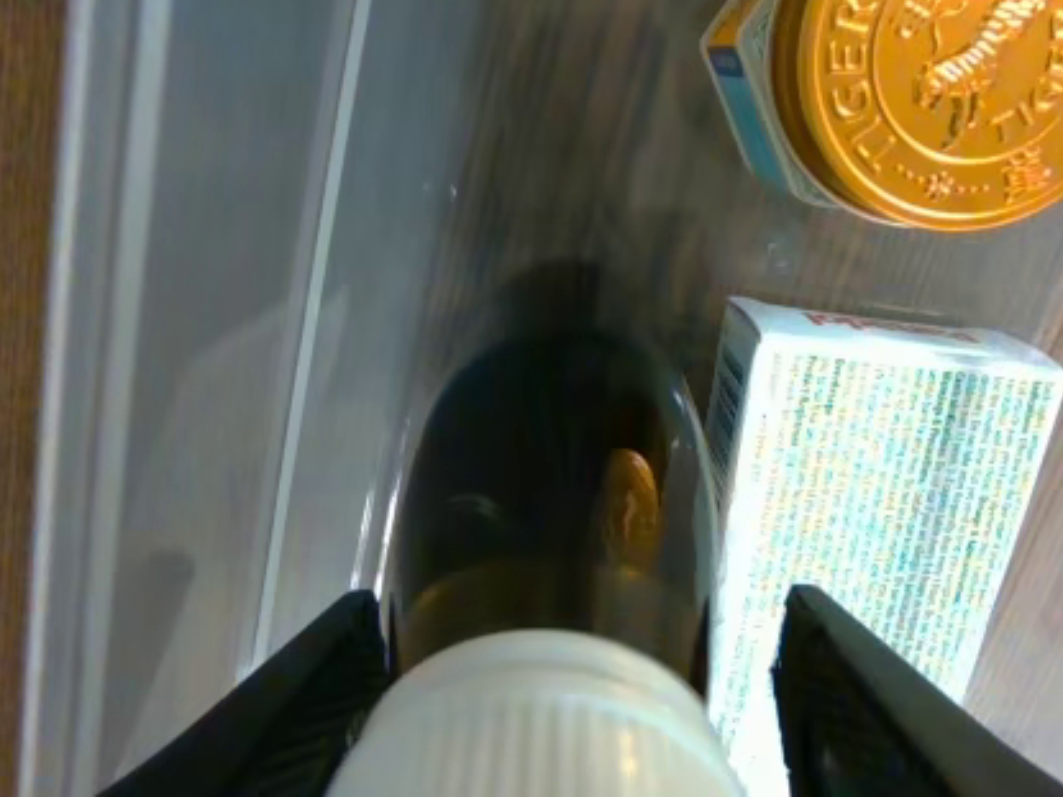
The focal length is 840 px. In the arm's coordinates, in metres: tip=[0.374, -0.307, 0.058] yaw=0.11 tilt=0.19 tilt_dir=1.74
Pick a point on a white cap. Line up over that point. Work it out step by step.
White cap: pixel (539, 711)
Spot straight below the gripper: (588, 424)
Gap right in the image ≈ -0.003 m
Gap up in the image ≈ 0.013 m (as if seen from straight overhead; perspective puts the point's pixel below the landing spot)
Image right, in the arm's axes = (cos(yaw), sin(yaw)) = (cos(0.11), sin(0.11)) = (0.994, 0.110)
Image up, in the arm's axes = (-sin(yaw), cos(yaw)) = (-0.110, 0.994)
Move = gap right · image right + gap up · image up = -0.003 · (0.994, 0.110) + 0.013 · (-0.110, 0.994) = (-0.004, 0.013) m
New position = tip + move = (0.374, -0.307) + (-0.004, 0.013) = (0.370, -0.294) m
Distance to move = √((-0.004)² + 0.013²) = 0.014 m
Lined up to begin with (within 0.02 m)? 0.014 < 0.02, so yes
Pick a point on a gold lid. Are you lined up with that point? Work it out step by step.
Gold lid: pixel (972, 1)
Spot straight below the gripper: (588, 424)
Gap right in the image ≈ 0.038 m
Gap up in the image ≈ 0.069 m
Image right, in the arm's axes = (cos(yaw), sin(yaw)) = (cos(0.11), sin(0.11)) = (0.994, 0.110)
Image up, in the arm's axes = (-sin(yaw), cos(yaw)) = (-0.110, 0.994)
Move = gap right · image right + gap up · image up = 0.038 · (0.994, 0.110) + 0.069 · (-0.110, 0.994) = (0.030, 0.073) m
New position = tip + move = (0.374, -0.307) + (0.030, 0.073) = (0.404, -0.234) m
Distance to move = √(0.030² + 0.073²) = 0.079 m
Lined up (within 0.02 m)? 0.079 ≥ 0.02, so no
